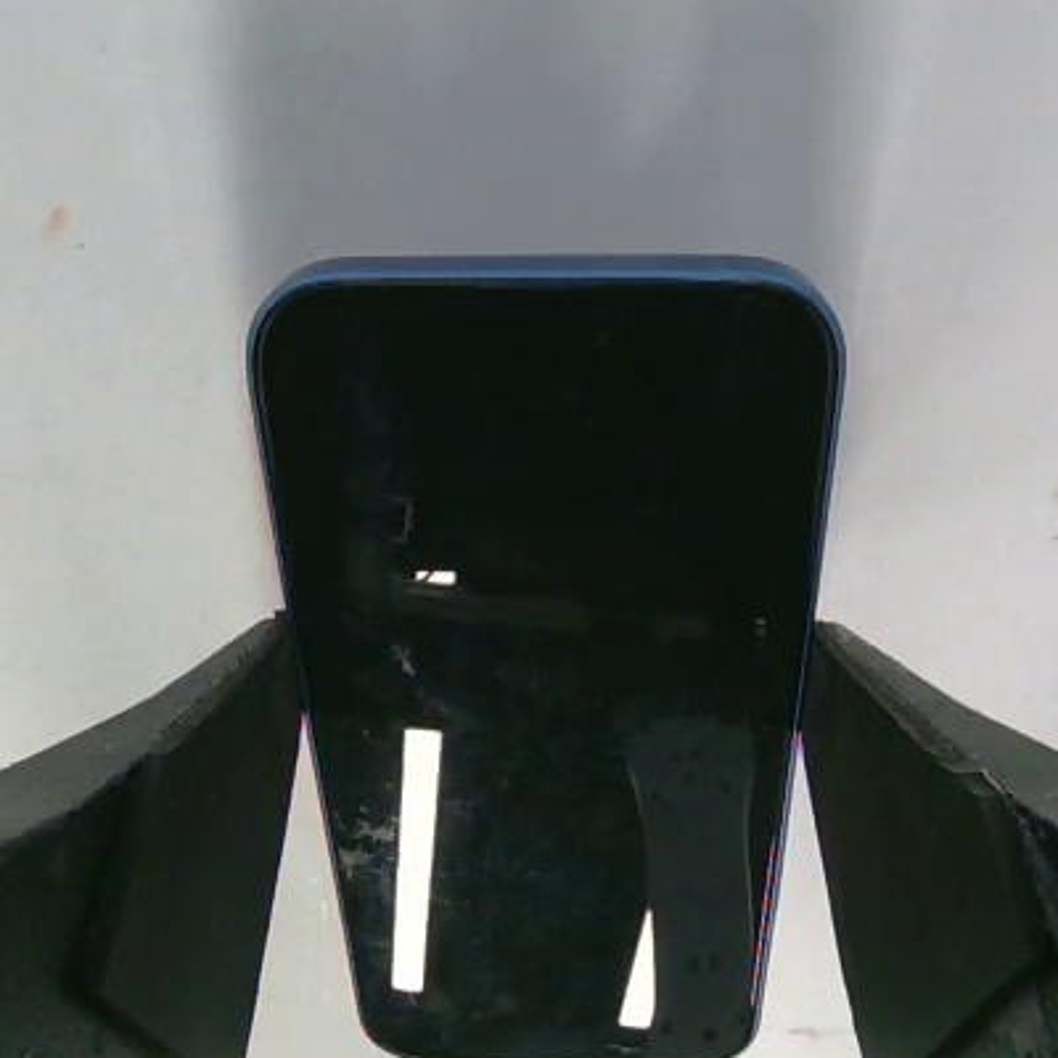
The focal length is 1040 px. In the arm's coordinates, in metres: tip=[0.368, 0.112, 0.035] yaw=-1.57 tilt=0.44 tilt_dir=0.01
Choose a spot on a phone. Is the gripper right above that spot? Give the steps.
Phone: at (546, 466)
Spot straight below the gripper: (553, 641)
Offset right in the image ≈ -0.001 m
Offset up in the image ≈ 0.029 m
Image right, in the arm's axes = (cos(yaw), sin(yaw)) = (cos(-1.57), sin(-1.57)) = (0.001, -1.000)
Image up, in the arm's axes = (-sin(yaw), cos(yaw)) = (1.000, 0.001)
Move = offset right * image right + offset up * image up = -0.001 * (0.001, -1.000) + 0.029 * (1.000, 0.001) = (0.029, 0.001) m
Target = tip + move = (0.368, 0.112) + (0.029, 0.001) = (0.397, 0.113) m
Distance to move = sqrt(0.029^2 + 0.001^2) = 0.029 m
Lined up (within 0.02 m)? 0.029 >= 0.02, so no
